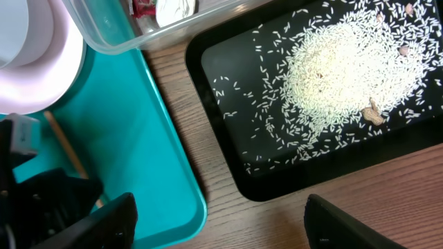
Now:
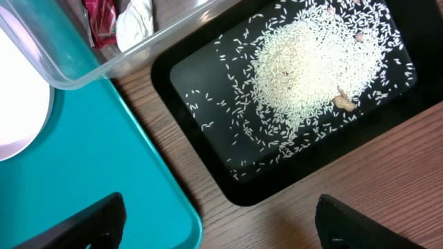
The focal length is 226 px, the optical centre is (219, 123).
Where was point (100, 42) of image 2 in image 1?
[139, 11]
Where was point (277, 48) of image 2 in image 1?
[316, 47]
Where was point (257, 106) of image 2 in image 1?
[283, 104]
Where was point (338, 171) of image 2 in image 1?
[352, 182]
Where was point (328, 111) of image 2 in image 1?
[354, 120]
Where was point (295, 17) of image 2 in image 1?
[341, 19]
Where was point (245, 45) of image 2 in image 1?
[283, 39]
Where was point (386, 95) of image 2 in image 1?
[418, 115]
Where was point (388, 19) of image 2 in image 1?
[439, 36]
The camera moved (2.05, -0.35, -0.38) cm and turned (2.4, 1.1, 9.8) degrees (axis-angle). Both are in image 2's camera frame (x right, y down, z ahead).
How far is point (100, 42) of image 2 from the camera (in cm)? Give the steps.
In image 1: (139, 11)
Lens distortion: small
With the camera's turn undone = (139, 11) rotated by (-2.4, -1.1, -9.8) degrees = (119, 37)
Parallax in x = 119 − 100 = 19 px
Pixels from centre = 119 − 219 = -100 px
Depth = (focal length × move right − pixels from centre × move ahead) ÷ parallax = (226 × 2.05 − (-100) × (-0.38)) ÷ 19 = (463.3 − 38) ÷ 19 = 425.3 ÷ 19 = 22.4 cm
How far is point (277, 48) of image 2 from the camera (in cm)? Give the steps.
In image 1: (316, 47)
Lens distortion: small
With the camera's turn undone = (316, 47) rotated by (-2.4, -1.1, -9.8) degrees = (296, 43)
Parallax in x = 296 − 277 = 19 px
Pixels from centre = 296 − 219 = 77 px
Depth = (focal length × move right − pixels from centre × move ahead) ÷ parallax = (226 × 2.05 − 77 × (-0.38)) ÷ 19 = (463.3 − (-29.26)) ÷ 19 = 492.56 ÷ 19 = 25.9 cm
